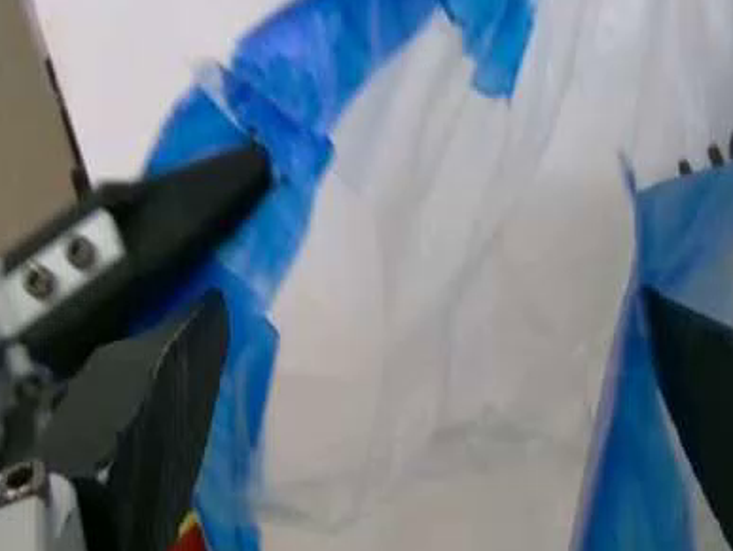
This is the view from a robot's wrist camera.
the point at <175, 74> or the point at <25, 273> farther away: the point at <175, 74>
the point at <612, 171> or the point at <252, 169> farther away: the point at <612, 171>
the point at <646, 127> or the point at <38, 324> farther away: the point at <646, 127>
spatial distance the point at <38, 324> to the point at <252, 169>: 0.05 m
